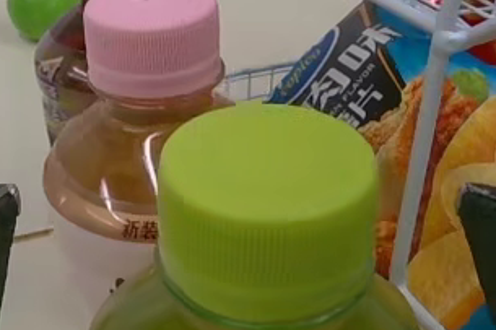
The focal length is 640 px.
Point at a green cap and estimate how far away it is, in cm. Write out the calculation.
Position in the image: (269, 187)
Edge pixels: (160, 213), (376, 213)
Span in pixels = 376 - 160 = 216 px
Physical span ≈ 2.6 cm
Distance from the camera = focal length · physical span / span in pixels = 640 · 2.6 / 216 = 7.7 cm
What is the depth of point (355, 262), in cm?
7.8
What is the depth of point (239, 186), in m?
0.077
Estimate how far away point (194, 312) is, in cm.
8.5
